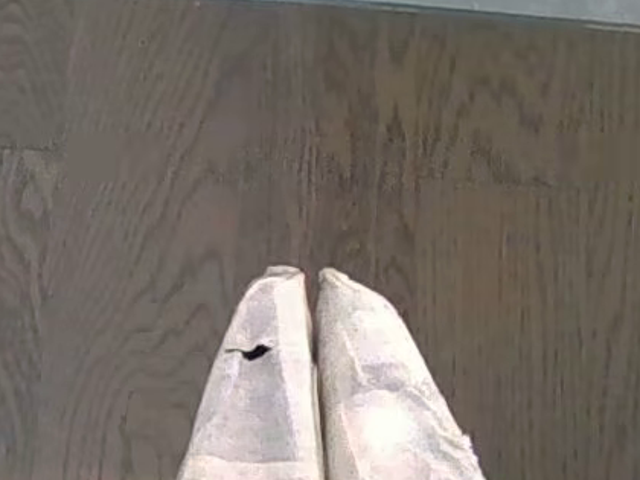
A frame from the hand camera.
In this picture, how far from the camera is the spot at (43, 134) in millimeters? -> 713 millimetres
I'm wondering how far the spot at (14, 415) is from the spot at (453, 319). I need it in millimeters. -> 319 millimetres
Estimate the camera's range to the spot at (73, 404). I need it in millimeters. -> 667 millimetres
